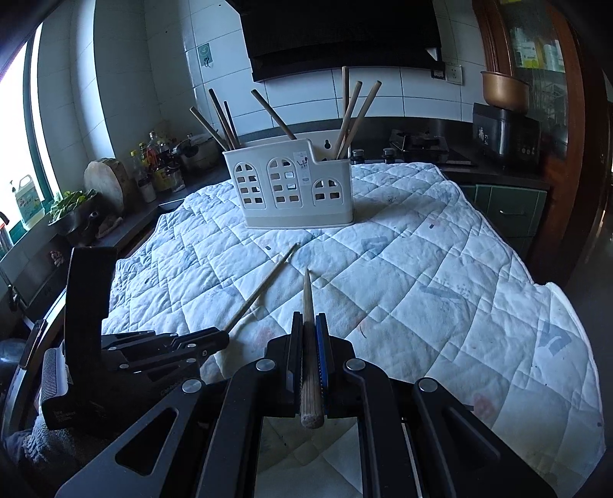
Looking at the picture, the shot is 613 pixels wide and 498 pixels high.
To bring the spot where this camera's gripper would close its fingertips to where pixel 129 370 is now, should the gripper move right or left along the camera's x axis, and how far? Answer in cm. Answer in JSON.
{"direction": "left", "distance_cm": 10.8}

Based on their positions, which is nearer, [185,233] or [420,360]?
[420,360]

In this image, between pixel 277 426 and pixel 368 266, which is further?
pixel 368 266

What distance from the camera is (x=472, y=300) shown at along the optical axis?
20.7cm

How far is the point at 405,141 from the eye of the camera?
2.421ft

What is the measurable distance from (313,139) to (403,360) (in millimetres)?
329

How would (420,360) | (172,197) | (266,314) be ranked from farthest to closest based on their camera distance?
(172,197), (266,314), (420,360)

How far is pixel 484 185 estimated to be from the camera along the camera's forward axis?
573mm

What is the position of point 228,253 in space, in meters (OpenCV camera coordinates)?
(-0.117, -0.011, 0.349)

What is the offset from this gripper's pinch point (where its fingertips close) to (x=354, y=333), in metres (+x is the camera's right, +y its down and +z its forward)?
(0.045, 0.031, 0.081)

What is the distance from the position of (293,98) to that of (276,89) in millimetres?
96

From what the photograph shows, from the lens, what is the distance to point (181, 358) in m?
0.14

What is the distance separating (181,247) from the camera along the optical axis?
40.6cm

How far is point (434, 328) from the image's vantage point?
195 mm

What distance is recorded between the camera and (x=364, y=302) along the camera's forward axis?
0.24 m

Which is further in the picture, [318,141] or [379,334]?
[318,141]

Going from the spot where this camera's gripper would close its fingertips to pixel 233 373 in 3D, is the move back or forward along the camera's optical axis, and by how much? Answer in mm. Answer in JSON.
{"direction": "forward", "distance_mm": 63}

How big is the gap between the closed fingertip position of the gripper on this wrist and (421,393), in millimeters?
78

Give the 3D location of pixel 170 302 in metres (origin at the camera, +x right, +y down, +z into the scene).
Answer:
(-0.187, 0.057, 0.286)

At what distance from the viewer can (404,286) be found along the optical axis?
0.24m

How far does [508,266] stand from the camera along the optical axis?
8.96 inches

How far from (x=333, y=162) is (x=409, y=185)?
0.24 meters

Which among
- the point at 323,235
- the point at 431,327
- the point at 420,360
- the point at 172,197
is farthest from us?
the point at 172,197

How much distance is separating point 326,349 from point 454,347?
159 mm

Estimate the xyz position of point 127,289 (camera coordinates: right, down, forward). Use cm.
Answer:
(-31.4, 5.1, 32.7)

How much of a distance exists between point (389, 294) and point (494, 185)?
0.69 metres

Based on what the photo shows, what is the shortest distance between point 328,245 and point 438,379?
0.23m
